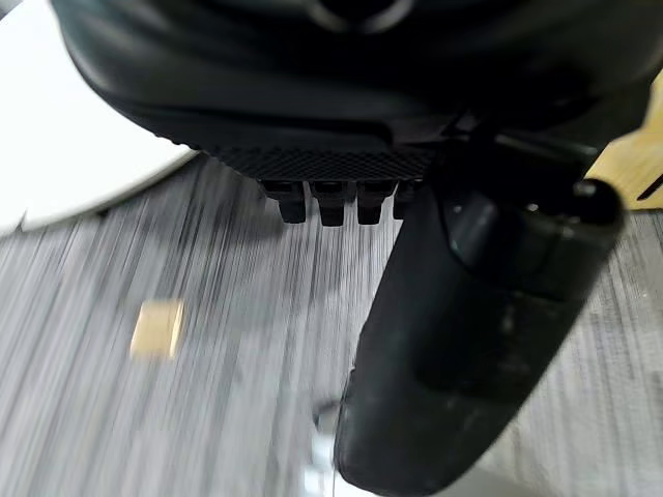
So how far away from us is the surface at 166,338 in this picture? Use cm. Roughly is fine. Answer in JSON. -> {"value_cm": 70}
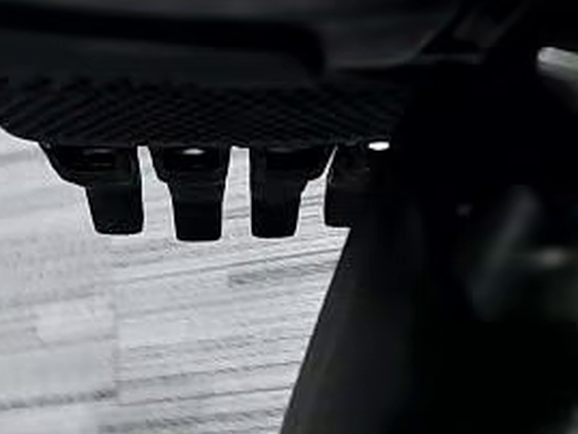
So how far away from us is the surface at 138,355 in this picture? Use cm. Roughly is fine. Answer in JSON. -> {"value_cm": 64}
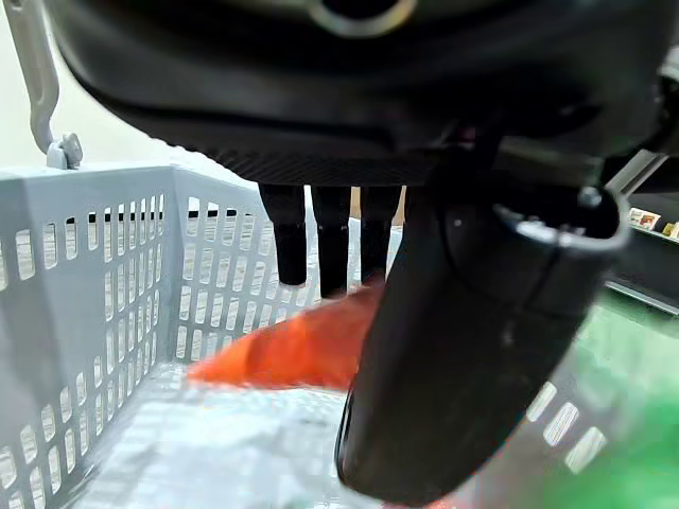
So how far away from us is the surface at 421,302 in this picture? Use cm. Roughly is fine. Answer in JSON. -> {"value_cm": 6}
